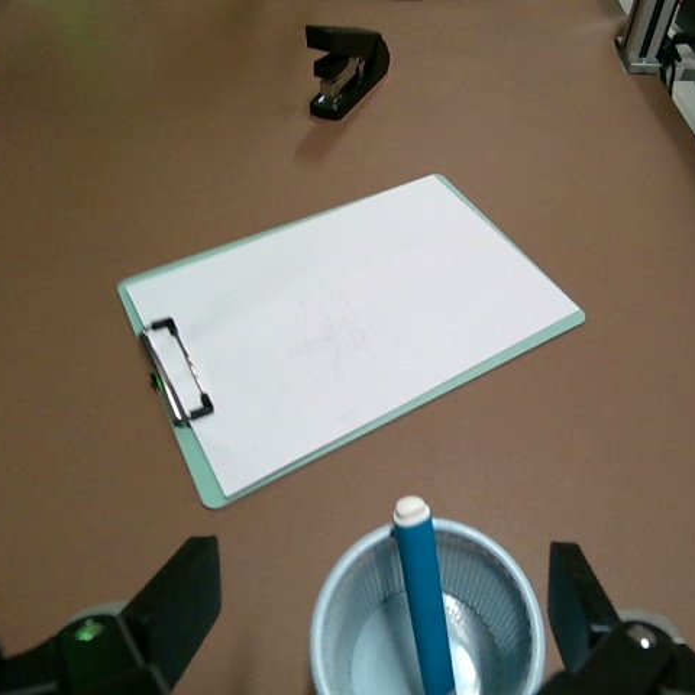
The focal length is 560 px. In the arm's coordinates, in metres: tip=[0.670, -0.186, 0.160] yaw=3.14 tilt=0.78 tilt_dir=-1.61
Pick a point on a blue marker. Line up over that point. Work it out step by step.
Blue marker: at (414, 532)
Going straight down, the gripper lands at: (397, 651)
Offset right in the image ≈ 0.009 m
Offset up in the image ≈ 0.025 m
Image right, in the arm's axes = (cos(yaw), sin(yaw)) = (cos(3.14), sin(3.14)) = (-1.000, 0.002)
Image up, in the arm's axes = (-sin(yaw), cos(yaw)) = (-0.002, -1.000)
Move = offset right × image right + offset up × image up = 0.009 × (-1.000, 0.002) + 0.025 × (-0.002, -1.000) = (-0.009, -0.025) m
Goal = tip + move = (0.670, -0.186) + (-0.009, -0.025) = (0.661, -0.211) m
Length of the move = √((-0.009)² + (-0.025)²) = 0.027 m
Lined up before the move (within 0.02 m)? 0.027 ≥ 0.02, so no
